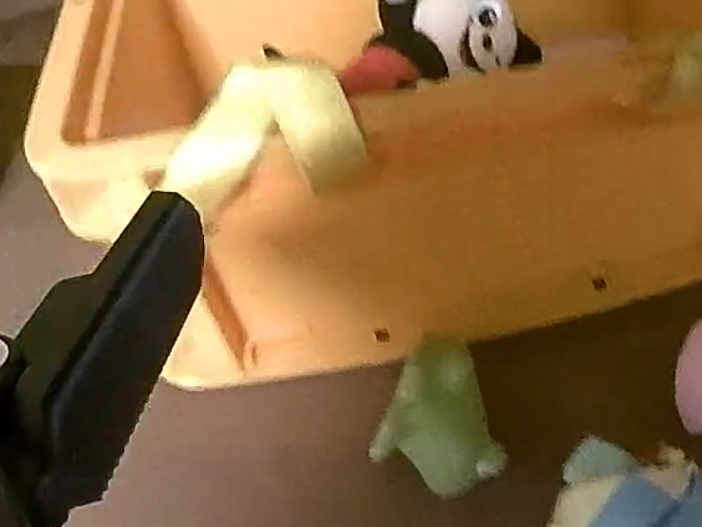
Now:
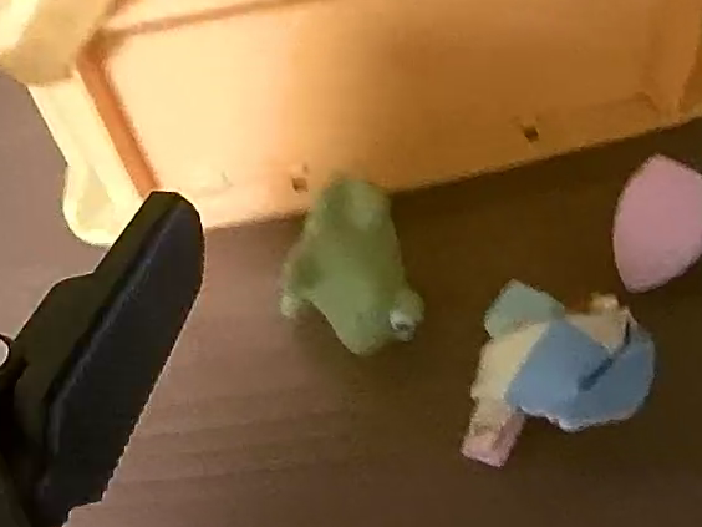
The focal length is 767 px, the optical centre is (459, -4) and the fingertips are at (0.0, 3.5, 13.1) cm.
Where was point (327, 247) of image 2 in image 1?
[420, 408]
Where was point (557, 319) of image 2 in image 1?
[630, 473]
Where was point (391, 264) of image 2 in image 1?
[476, 421]
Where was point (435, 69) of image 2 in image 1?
[513, 235]
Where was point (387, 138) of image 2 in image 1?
[469, 296]
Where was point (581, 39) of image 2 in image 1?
[650, 203]
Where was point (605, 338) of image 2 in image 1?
[673, 487]
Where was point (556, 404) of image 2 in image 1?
out of view
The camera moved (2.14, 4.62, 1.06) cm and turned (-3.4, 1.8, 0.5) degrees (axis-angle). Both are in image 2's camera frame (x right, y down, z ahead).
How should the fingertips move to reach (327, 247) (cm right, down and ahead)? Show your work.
In image 1: (420, 408)
Lens distortion: too large to triangulate
Estimated depth ≈ 22.8 cm
Right of the camera ≈ -4.1 cm
Down from the camera ≈ 7.8 cm
From the fingertips = (right, down, depth) − fingertips = (-4.1, 7.8, 22.8) − (0.0, 3.5, 13.1) = (-4.1, 4.3, 9.7) cm
Between the fingers? no
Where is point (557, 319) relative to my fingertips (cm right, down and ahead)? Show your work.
In image 1: (630, 473)
Lens distortion: too large to triangulate
Estimated depth ≈ 20.7 cm
Right of the camera ≈ 2.8 cm
Down from the camera ≈ 9.4 cm
From the fingertips = (right, down, depth) − fingertips = (2.8, 9.4, 20.7) − (0.0, 3.5, 13.1) = (2.8, 5.9, 7.6) cm
Between the fingers? no
